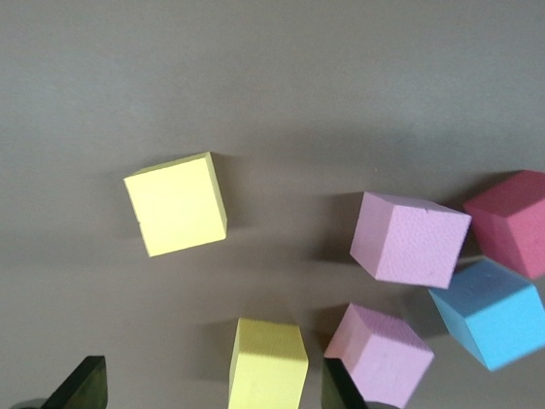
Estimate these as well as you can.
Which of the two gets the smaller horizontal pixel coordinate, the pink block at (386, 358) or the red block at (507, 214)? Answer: the pink block
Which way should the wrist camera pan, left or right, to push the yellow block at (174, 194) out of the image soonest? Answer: right
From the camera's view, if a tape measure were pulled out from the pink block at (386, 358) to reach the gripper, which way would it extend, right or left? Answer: left
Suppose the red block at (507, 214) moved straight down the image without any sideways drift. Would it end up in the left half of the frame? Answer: no
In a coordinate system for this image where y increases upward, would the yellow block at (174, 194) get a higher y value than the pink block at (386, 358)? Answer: yes
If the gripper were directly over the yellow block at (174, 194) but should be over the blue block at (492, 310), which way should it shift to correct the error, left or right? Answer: right
